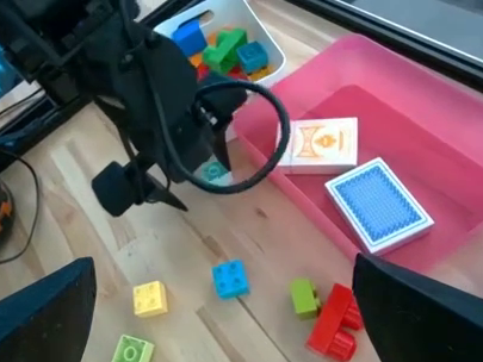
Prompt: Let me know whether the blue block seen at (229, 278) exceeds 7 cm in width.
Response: No

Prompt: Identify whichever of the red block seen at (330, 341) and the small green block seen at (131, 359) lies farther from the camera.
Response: small green block

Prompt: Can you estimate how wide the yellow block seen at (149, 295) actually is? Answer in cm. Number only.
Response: 3.7

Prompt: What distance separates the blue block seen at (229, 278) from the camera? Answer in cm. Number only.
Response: 40.5

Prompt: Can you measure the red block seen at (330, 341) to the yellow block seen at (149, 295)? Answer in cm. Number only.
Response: 19.2

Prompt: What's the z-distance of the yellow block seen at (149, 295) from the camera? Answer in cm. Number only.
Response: 42.6

